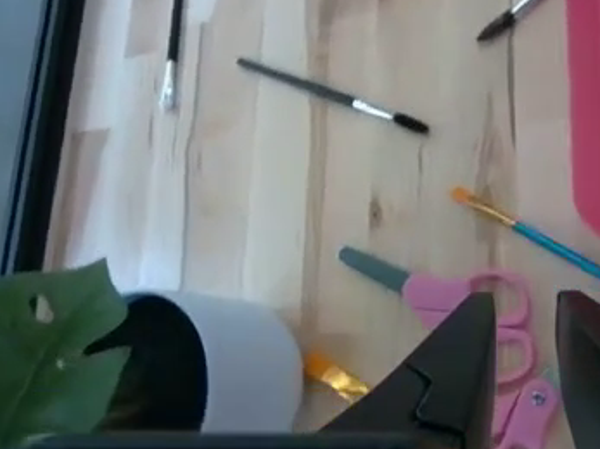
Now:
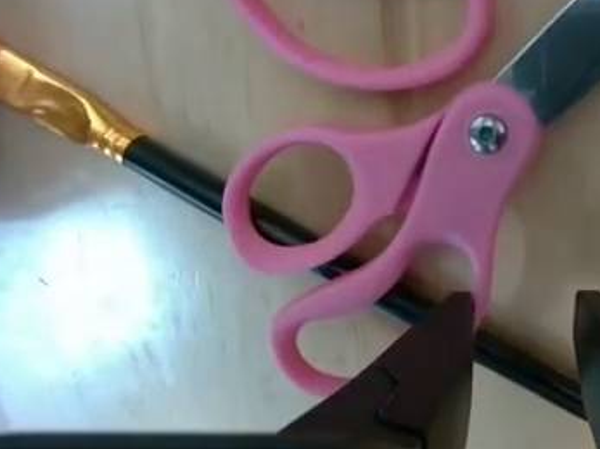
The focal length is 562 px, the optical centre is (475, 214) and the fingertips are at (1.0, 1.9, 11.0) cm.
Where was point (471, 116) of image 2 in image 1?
[532, 390]
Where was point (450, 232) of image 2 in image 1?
[524, 439]
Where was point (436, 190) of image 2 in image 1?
[518, 421]
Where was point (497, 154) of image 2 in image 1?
[542, 405]
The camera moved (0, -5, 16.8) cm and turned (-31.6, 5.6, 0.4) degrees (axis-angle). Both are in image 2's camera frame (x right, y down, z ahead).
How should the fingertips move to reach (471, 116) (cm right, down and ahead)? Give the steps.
In image 1: (532, 390)
Lens distortion: too large to triangulate
Depth ≈ 10.2 cm
Right of the camera = (x − centre x) × depth / focal length = (471 − 475) × 10.2 / 562 = -0.1 cm
Down from the camera = (y − centre y) × depth / focal length = (116 − 214) × 10.2 / 562 = -1.8 cm
Offset = (right, down, depth) − fingertips = (-0.1, -1.8, 10.2) − (1.0, 1.9, 11.0) = (-1.1, -3.7, -0.8) cm
Between the fingers? no
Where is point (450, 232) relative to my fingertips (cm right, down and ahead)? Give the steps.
In image 1: (524, 439)
Lens distortion: small
Without the rotation = (524, 439) rotated by (31.6, -5.6, -0.4) degrees = (467, 117)
Shift in y = 117 − 232 = -115 px
Pixels from centre = 117 − 214 = -97 px
Depth = (focal length × move down − pixels from centre × move ahead) / shift = (562 × (-5) − (-97) × 16.8) / (-115) = (-2810 − (-1629.6)) / (-115) = -1180.4 / (-115) = 10.3 cm
Right of the camera = (x − centre x) × depth / focal length = (450 − 475) × 10.3 / 562 = -0.5 cm
Down from the camera = (y − centre y) × depth / focal length = (232 − 214) × 10.3 / 562 = 0.3 cm
Offset = (right, down, depth) − fingertips = (-0.5, 0.3, 10.3) − (1.0, 1.9, 11.0) = (-1.5, -1.6, -0.7) cm
Between the fingers? maybe
